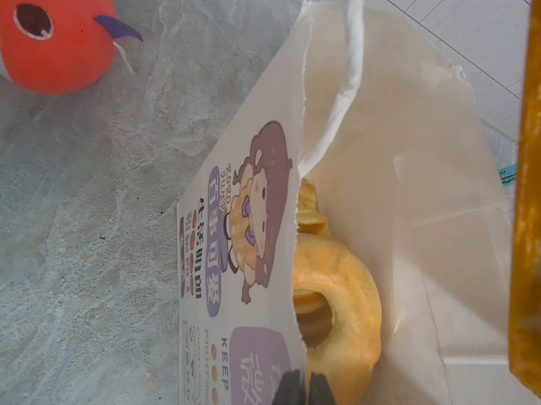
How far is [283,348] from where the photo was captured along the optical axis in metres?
0.103

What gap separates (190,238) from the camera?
10.65 inches

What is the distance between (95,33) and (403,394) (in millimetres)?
359

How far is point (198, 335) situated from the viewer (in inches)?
8.94

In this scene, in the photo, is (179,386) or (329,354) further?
(179,386)

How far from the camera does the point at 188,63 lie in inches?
16.18

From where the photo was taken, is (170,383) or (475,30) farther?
(475,30)

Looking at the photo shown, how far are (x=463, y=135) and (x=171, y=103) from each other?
0.323 m

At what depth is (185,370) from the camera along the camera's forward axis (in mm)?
275

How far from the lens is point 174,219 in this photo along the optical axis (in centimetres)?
35.4

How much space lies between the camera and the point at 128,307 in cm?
31.6

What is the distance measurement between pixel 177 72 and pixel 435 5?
1.530 ft

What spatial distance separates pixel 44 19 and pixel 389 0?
523 mm

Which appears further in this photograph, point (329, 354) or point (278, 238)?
point (329, 354)

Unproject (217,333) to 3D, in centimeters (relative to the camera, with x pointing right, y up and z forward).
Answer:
(-2.9, -6.9, 18.2)

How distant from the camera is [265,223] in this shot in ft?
0.401

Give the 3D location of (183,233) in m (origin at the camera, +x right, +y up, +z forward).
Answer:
(-0.080, -0.027, 0.305)

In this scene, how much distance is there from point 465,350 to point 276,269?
0.128 meters

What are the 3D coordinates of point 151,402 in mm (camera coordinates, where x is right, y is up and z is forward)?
(-108, -172, 303)

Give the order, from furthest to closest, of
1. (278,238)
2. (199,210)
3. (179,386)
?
(179,386) > (199,210) > (278,238)

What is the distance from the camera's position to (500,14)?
1.716ft

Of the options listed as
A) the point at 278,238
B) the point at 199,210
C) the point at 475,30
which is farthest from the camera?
the point at 475,30

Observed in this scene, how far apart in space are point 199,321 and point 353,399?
0.113m
